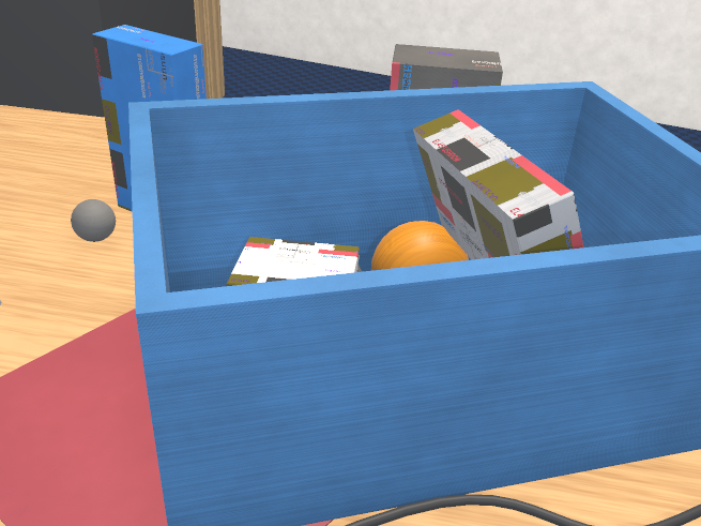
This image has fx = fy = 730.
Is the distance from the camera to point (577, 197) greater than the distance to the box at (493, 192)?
Yes.
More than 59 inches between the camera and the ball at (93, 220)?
No.
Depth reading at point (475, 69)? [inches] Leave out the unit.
25.5
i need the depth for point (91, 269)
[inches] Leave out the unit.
25.8
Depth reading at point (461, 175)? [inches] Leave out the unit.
18.3
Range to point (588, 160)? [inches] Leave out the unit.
24.2
